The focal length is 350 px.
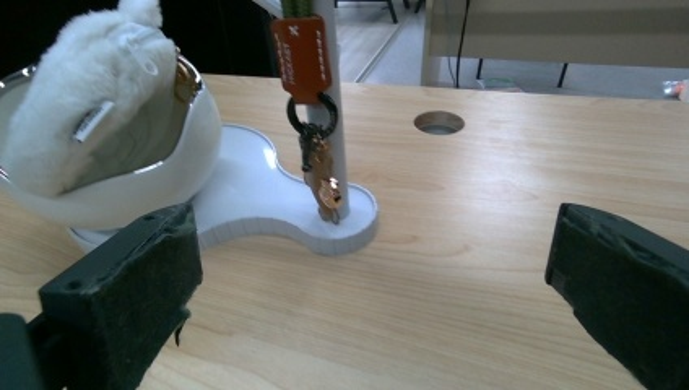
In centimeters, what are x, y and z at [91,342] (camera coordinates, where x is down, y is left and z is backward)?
(2.3, 4.0, -5.5)

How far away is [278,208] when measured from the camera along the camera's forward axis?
251mm

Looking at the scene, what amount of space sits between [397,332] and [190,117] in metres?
0.172

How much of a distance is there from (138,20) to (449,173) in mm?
237

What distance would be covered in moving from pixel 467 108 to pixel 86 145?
0.336 meters

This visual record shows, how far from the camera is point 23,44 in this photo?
0.997 m

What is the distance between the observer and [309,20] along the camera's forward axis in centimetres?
15.8

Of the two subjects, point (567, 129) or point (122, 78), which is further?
point (567, 129)

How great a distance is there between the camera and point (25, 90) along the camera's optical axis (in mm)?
232

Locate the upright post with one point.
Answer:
[338,104]

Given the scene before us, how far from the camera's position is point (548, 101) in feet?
1.228

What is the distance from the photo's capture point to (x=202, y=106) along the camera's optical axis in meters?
0.224

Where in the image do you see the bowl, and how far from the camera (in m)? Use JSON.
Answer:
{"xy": [155, 184], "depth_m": 0.205}

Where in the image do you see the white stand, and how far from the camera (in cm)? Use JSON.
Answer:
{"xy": [244, 213], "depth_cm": 24.9}

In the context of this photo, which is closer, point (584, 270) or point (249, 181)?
point (584, 270)

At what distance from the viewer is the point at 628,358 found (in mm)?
66

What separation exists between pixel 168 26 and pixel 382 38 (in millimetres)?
1681

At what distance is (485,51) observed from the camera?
132.0 centimetres

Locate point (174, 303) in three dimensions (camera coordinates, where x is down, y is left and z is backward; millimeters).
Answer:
(23, 36, -75)

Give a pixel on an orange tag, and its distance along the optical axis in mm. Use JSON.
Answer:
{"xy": [301, 56], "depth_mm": 165}

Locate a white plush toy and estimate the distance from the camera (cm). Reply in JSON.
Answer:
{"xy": [88, 90], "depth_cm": 16.4}

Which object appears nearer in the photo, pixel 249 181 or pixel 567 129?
pixel 249 181
